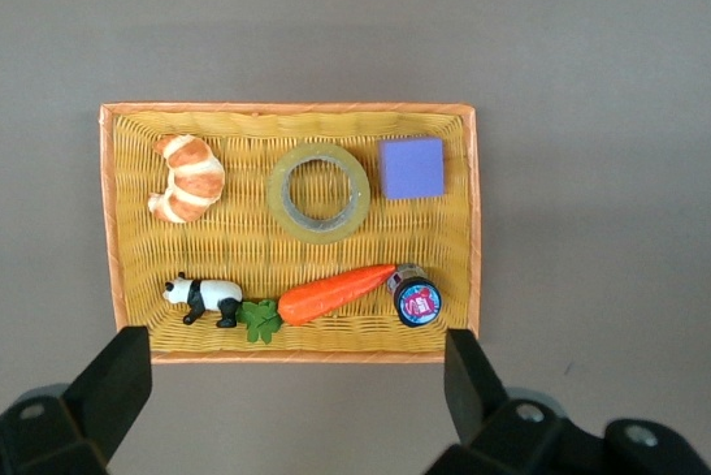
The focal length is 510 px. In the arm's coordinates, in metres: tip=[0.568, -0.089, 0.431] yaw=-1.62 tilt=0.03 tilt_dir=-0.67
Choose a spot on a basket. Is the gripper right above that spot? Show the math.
Basket: pixel (237, 244)
Going straight down, the gripper lands at: (314, 199)
Offset right in the picture ~ -0.093 m
Offset up in the picture ~ -0.053 m
Picture right, in the arm's axes = (cos(yaw), sin(yaw)) = (cos(-1.62), sin(-1.62)) = (-0.049, -0.999)
Picture up, in the arm's axes = (-sin(yaw), cos(yaw)) = (0.999, -0.049)
Move = offset right * picture right + offset up * picture up = -0.093 * (-0.049, -0.999) + (-0.053) * (0.999, -0.049) = (-0.048, 0.096) m
Goal = tip + move = (0.568, -0.089) + (-0.048, 0.096) = (0.520, 0.007) m
Length of the move = sqrt((-0.048)**2 + 0.096**2) = 0.107 m
Lined up (within 0.02 m)? 0.107 >= 0.02, so no
